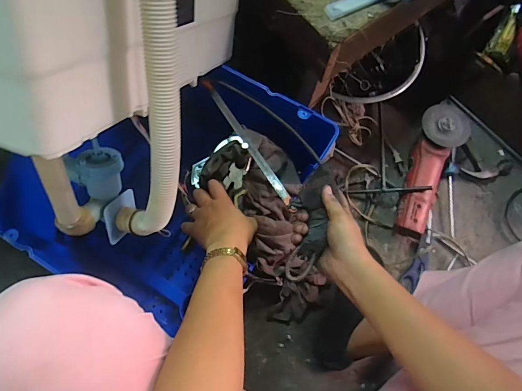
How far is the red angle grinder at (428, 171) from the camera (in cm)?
74.9
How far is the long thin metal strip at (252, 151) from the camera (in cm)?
55.4
